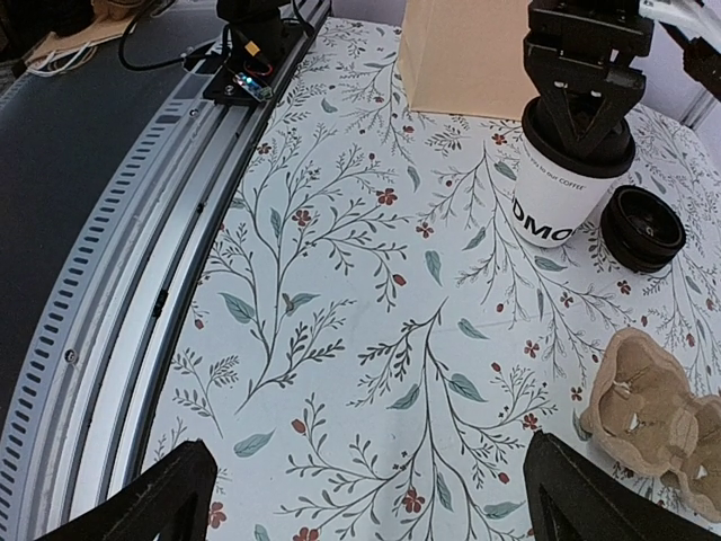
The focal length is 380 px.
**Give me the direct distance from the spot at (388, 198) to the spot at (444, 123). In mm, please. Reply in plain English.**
About 134 mm.

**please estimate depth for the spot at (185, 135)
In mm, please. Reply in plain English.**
I'd say 353 mm.

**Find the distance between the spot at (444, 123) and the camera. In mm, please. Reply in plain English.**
Approximately 396 mm.

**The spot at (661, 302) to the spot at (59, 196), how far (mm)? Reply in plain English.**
Estimated: 631 mm.

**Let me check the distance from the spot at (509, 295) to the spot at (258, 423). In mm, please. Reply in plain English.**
roughly 216 mm

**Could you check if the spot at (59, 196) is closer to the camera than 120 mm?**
Nope.

